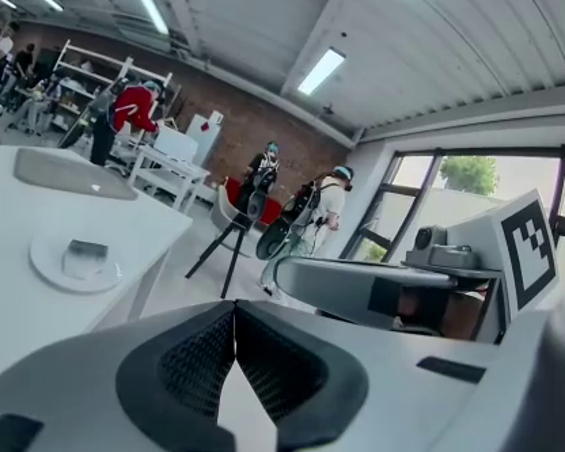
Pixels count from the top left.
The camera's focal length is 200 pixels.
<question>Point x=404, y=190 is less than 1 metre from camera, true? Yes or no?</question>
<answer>No.</answer>
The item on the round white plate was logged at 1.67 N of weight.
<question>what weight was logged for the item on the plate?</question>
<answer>1.67 N</answer>
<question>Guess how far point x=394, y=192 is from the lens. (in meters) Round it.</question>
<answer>3.3</answer>
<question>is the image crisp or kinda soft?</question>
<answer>soft and a bit blurry</answer>
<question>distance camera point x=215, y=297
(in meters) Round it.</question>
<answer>1.6</answer>
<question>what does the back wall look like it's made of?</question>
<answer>brick</answer>
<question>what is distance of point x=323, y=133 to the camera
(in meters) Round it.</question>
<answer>4.0</answer>
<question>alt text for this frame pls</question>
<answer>Wide-angle gripper view of a bright workshop with several people working and a small item on a plate to the left.</answer>
